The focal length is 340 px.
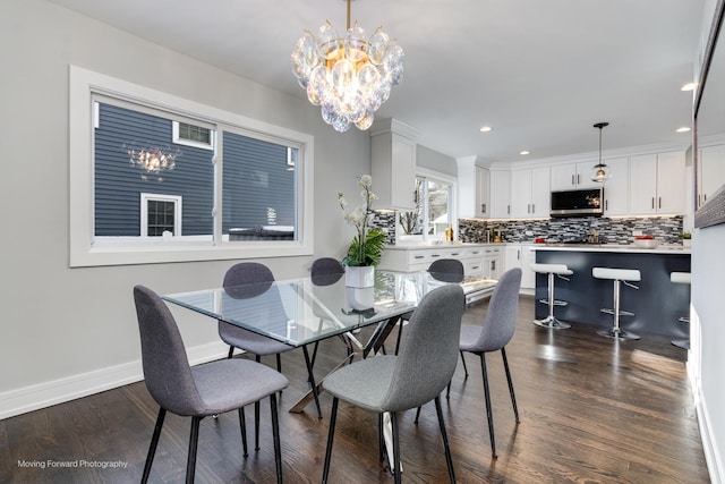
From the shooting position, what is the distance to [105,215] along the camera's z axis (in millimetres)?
2525

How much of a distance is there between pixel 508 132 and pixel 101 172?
182 inches

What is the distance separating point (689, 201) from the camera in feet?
16.9

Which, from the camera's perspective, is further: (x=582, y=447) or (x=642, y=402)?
(x=642, y=402)

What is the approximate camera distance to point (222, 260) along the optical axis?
3.08 metres

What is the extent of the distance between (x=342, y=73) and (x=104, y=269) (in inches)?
83.2

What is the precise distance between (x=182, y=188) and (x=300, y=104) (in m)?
1.50

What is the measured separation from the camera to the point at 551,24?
7.72 ft

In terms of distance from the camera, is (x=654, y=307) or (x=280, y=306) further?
(x=654, y=307)

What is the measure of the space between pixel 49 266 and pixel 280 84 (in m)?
2.35

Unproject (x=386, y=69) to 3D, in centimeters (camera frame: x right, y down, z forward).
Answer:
(15, -103, 205)

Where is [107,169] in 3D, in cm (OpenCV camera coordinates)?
(-188, -53, 253)

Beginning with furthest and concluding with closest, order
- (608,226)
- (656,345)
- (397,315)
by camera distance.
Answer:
(608,226), (656,345), (397,315)

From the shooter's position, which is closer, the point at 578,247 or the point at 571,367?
the point at 571,367

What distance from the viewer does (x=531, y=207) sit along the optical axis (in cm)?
652

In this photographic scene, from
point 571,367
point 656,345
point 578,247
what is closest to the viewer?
point 571,367

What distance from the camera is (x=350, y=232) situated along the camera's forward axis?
420 cm

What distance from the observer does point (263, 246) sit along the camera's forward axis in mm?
3469

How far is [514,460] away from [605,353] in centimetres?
217

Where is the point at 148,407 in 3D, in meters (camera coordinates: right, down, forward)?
(-1.34, 1.04, 2.16)

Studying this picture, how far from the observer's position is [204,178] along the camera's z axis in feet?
10.1

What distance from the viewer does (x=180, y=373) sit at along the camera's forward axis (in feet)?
3.72

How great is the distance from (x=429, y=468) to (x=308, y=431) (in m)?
0.69
